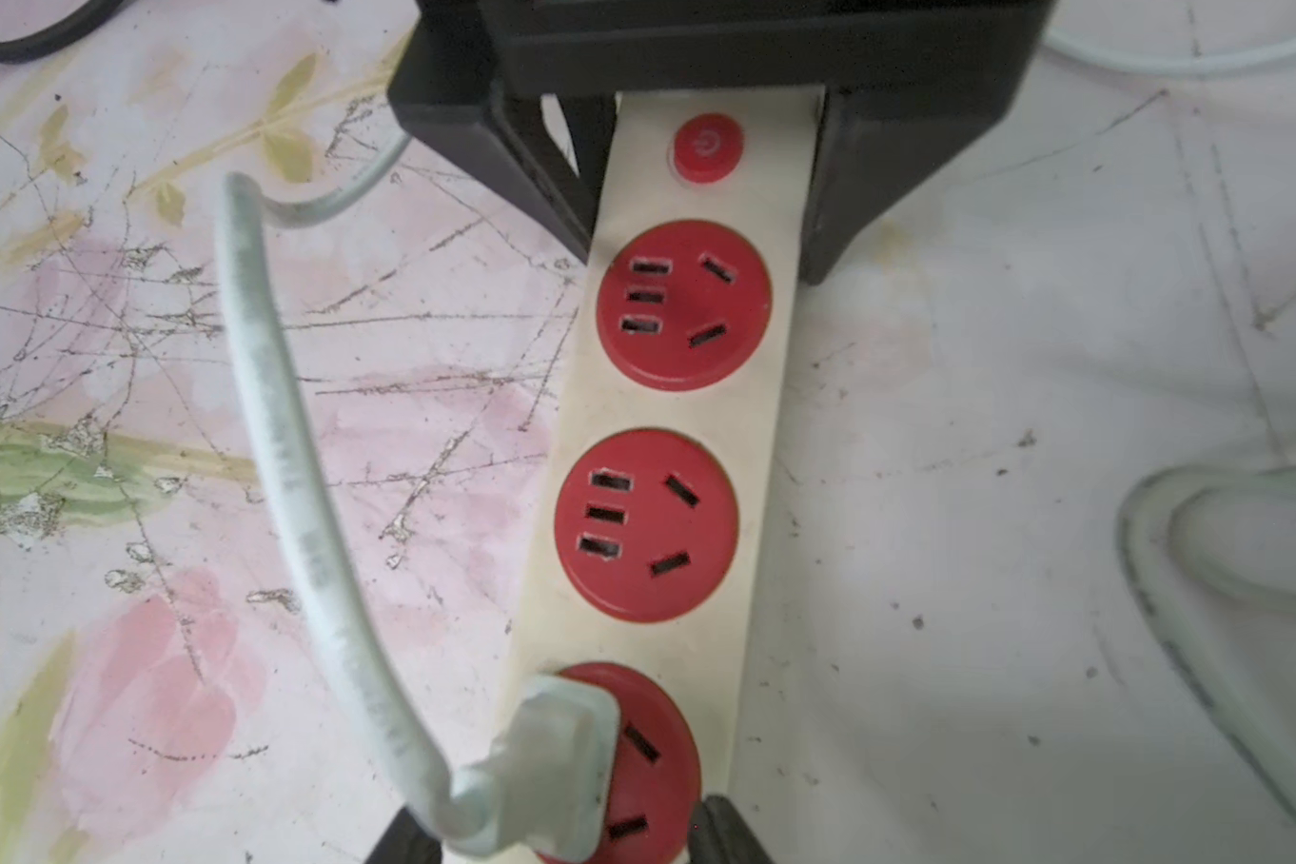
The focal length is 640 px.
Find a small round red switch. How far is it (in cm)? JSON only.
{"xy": [708, 142], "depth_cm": 14.5}
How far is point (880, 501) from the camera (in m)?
0.146
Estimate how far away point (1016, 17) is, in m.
0.077
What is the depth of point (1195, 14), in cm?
15.2
